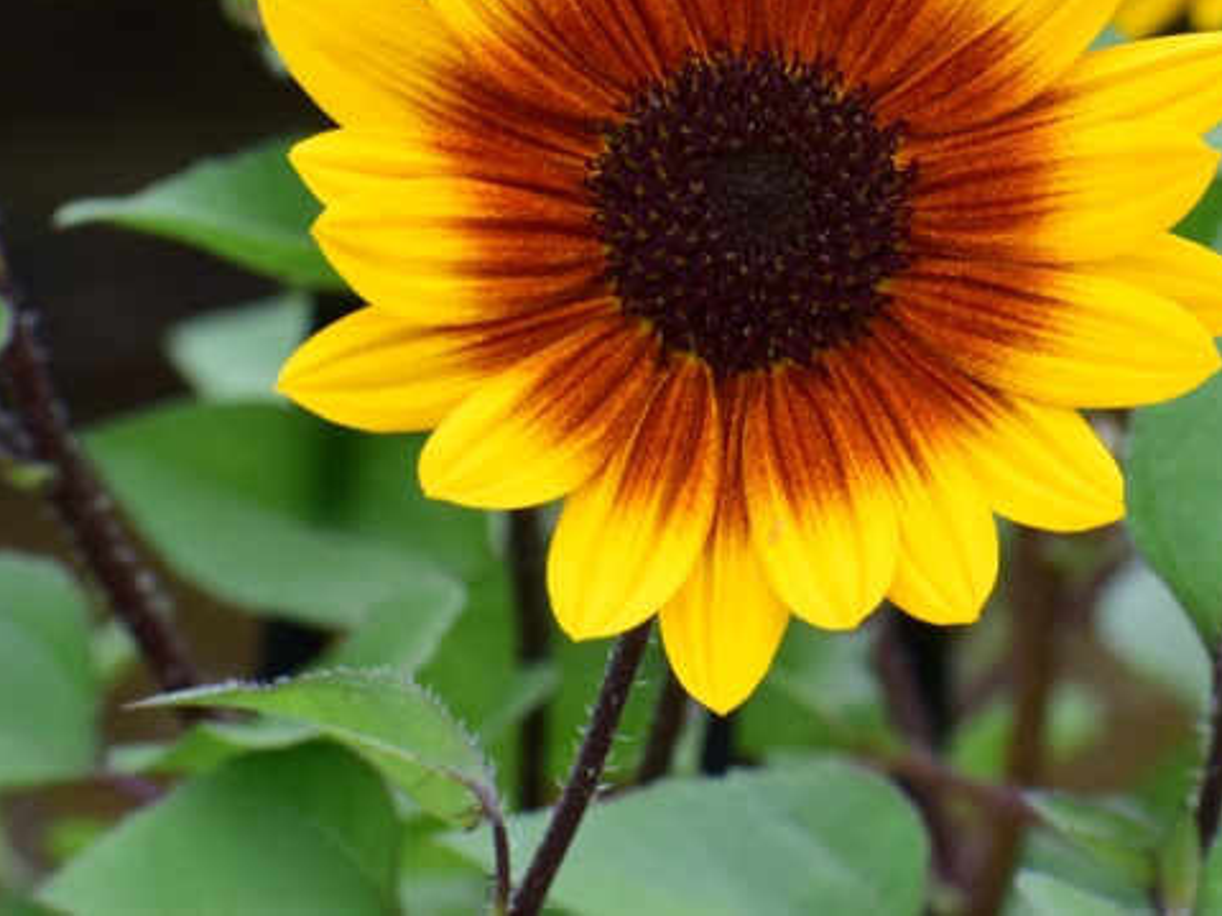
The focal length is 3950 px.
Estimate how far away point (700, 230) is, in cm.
39.0
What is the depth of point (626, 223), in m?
0.392
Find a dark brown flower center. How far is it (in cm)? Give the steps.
Position in the image: (751, 210)
Endpoints: (611, 126), (881, 292)
Apparent size = √((881 − 611)² + (292 − 126)²) = 317 px
Actual size ≈ 3.2 cm
Depth = focal length × actual size / apparent size = 3950 × 3.2 / 317 = 39.9 cm
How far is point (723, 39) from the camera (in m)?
0.392
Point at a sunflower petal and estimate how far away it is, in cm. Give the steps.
Position in the image: (1054, 335)
Endpoints: (891, 302), (1218, 366)
Apparent size = √((1218 − 891)² + (366 − 302)²) = 333 px
Actual size ≈ 3.1 cm
Depth = focal length × actual size / apparent size = 3950 × 3.1 / 333 = 36.8 cm
